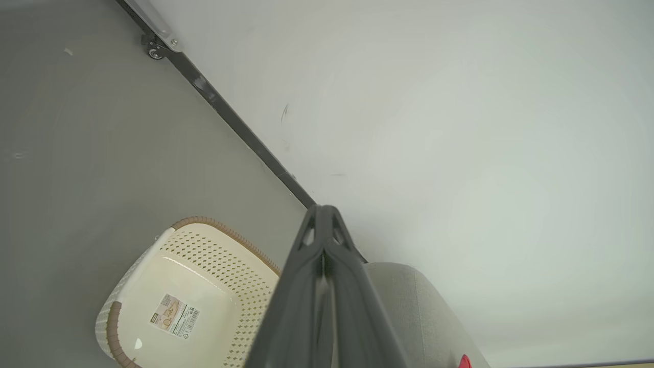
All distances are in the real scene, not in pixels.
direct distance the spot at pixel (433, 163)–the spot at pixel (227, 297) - 71.2 centimeters
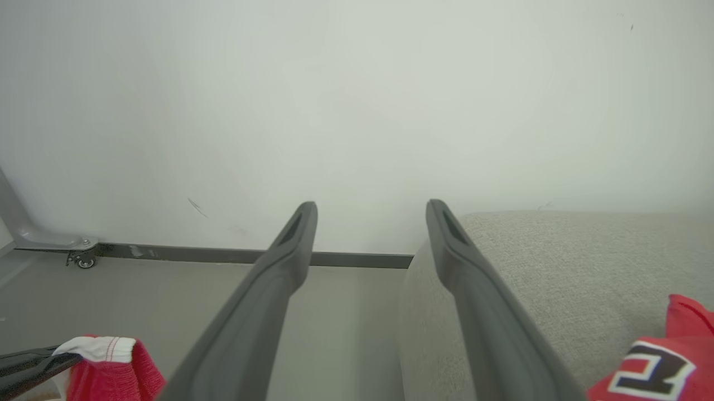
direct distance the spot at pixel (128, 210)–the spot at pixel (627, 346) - 97.4 centimeters
